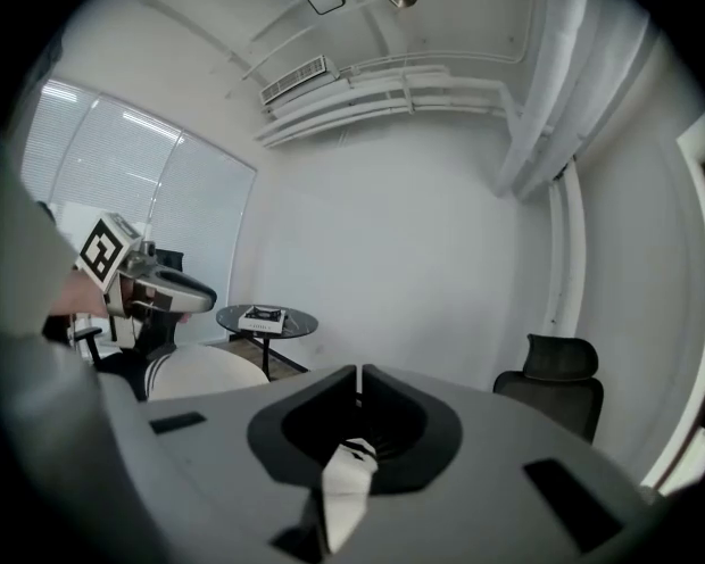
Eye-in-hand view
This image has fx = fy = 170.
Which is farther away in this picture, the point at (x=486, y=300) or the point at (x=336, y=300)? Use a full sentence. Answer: Between the point at (x=486, y=300) and the point at (x=336, y=300), the more distant from the lens is the point at (x=336, y=300).
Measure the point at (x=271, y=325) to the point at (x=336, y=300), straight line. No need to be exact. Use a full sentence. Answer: The point at (x=336, y=300) lies at a distance from the point at (x=271, y=325) of about 0.8m.
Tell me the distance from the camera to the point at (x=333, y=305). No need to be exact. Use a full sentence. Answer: The point at (x=333, y=305) has a depth from the camera of 1.7m.
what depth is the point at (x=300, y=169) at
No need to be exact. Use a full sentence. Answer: From where the picture was taken, the point at (x=300, y=169) is about 2.0m away.
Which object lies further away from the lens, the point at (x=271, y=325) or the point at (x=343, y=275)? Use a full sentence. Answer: Comparing how far the point at (x=271, y=325) and the point at (x=343, y=275) are from the camera, the farther is the point at (x=343, y=275).
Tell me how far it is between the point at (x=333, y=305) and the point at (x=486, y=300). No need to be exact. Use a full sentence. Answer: The point at (x=333, y=305) and the point at (x=486, y=300) sit about 1.3m from each other.
